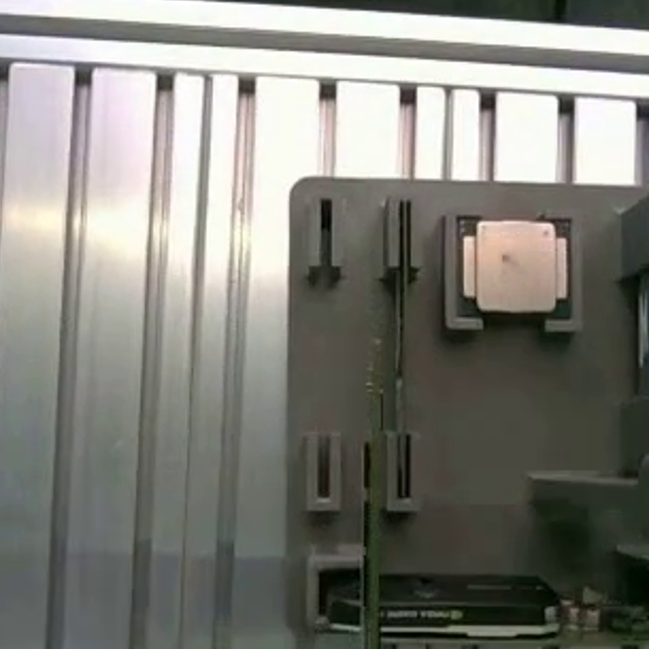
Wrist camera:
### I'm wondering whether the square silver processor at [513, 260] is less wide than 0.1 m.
yes

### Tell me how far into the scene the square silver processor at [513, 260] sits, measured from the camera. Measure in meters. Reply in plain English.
Roughly 0.389 m from the viewpoint.

